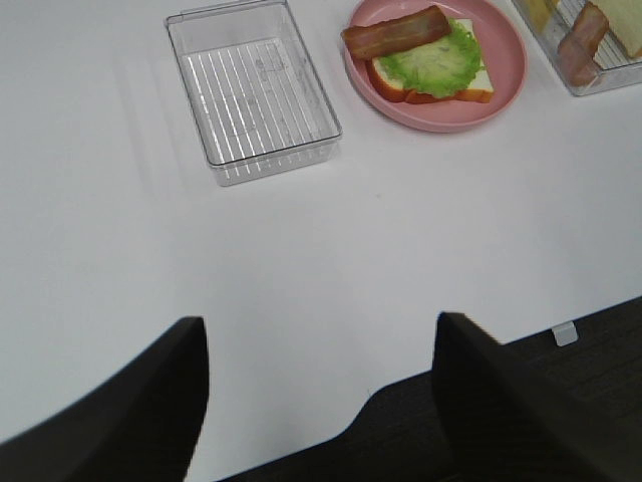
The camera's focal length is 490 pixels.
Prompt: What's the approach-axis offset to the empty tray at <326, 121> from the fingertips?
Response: 40.5 cm

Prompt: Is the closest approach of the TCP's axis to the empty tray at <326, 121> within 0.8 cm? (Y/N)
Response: N

